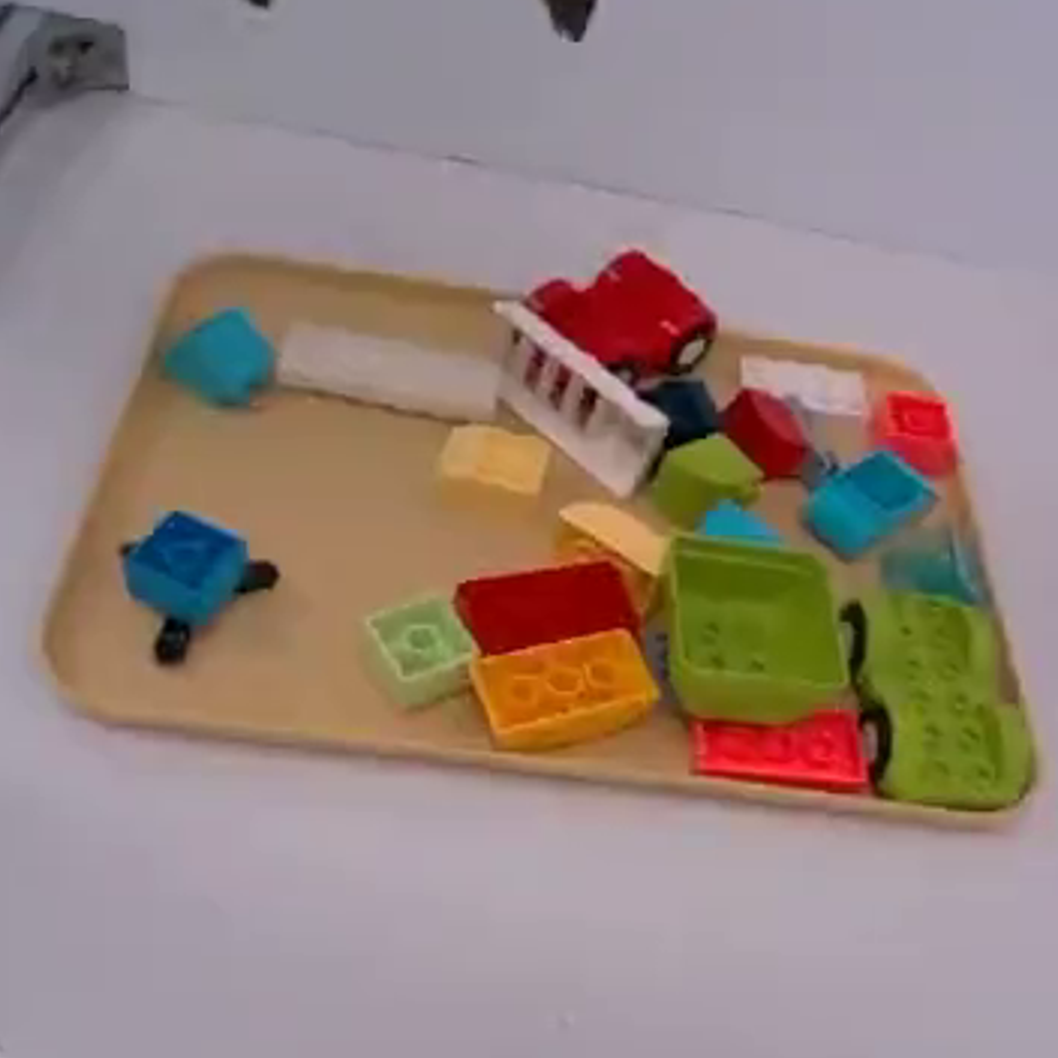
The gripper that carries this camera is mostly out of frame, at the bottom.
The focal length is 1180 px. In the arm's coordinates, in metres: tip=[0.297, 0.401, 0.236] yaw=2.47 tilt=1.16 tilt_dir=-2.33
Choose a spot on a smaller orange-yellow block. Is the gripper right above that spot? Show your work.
Smaller orange-yellow block: at (554, 695)
Spot straight below the gripper: below the image
Error right in the image: about 0.048 m
Error up in the image: about 0.218 m
Image right, in the arm's axes = (cos(yaw), sin(yaw)) = (cos(2.47), sin(2.47)) = (-0.783, 0.622)
Image up, in the arm's axes = (-sin(yaw), cos(yaw)) = (-0.622, -0.783)
Move = error right * image right + error up * image up = 0.048 * (-0.783, 0.622) + 0.218 * (-0.622, -0.783) = (-0.173, -0.141) m
Goal = tip + move = (0.297, 0.401) + (-0.173, -0.141) = (0.124, 0.260) m
Distance to move = sqrt((-0.173)^2 + (-0.141)^2) = 0.223 m
Lined up (within 0.02 m)? 0.223 >= 0.02, so no
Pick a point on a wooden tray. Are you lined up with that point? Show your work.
Wooden tray: at (320, 479)
Spot straight below the gripper: below the image
Error right in the image: about -0.047 m
Error up in the image: about 0.333 m
Image right, in the arm's axes = (cos(yaw), sin(yaw)) = (cos(2.47), sin(2.47)) = (-0.783, 0.622)
Image up, in the arm's axes = (-sin(yaw), cos(yaw)) = (-0.622, -0.783)
Move = error right * image right + error up * image up = -0.047 * (-0.783, 0.622) + 0.333 * (-0.622, -0.783) = (-0.170, -0.290) m
Goal = tip + move = (0.297, 0.401) + (-0.170, -0.290) = (0.127, 0.111) m
Distance to move = sqrt((-0.170)^2 + (-0.290)^2) = 0.336 m
Lined up (within 0.02 m)? 0.336 >= 0.02, so no
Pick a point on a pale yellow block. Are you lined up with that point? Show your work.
Pale yellow block: at (488, 458)
Spot straight below the gripper: below the image
Error right in the image: about 0.020 m
Error up in the image: about 0.338 m
Image right, in the arm's axes = (cos(yaw), sin(yaw)) = (cos(2.47), sin(2.47)) = (-0.783, 0.622)
Image up, in the arm's axes = (-sin(yaw), cos(yaw)) = (-0.622, -0.783)
Move = error right * image right + error up * image up = 0.020 * (-0.783, 0.622) + 0.338 * (-0.622, -0.783) = (-0.226, -0.252) m
Goal = tip + move = (0.297, 0.401) + (-0.226, -0.252) = (0.071, 0.149) m
Distance to move = sqrt((-0.226)^2 + (-0.252)^2) = 0.338 m
Lined up (within 0.02 m)? 0.338 >= 0.02, so no
